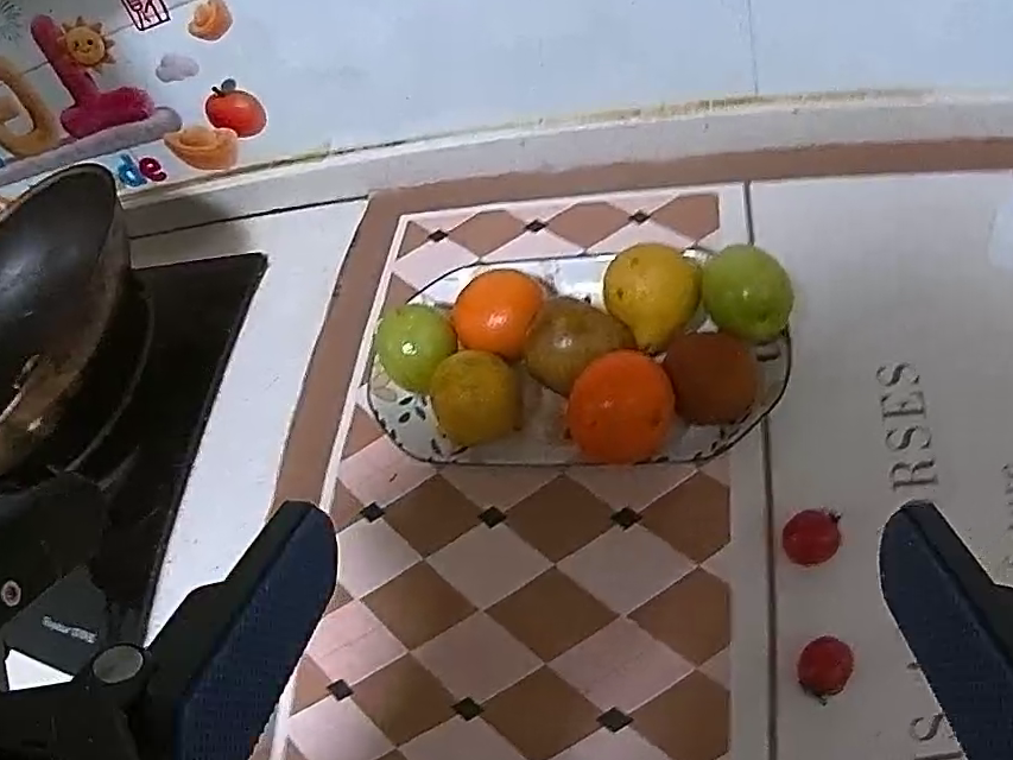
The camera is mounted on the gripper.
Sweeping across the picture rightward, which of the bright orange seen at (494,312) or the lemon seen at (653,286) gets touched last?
the lemon
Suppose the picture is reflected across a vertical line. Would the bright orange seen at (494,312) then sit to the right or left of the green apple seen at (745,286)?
right
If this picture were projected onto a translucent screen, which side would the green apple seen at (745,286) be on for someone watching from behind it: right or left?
left
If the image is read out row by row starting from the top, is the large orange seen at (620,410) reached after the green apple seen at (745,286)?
yes
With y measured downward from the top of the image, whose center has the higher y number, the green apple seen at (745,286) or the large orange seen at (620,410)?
the large orange
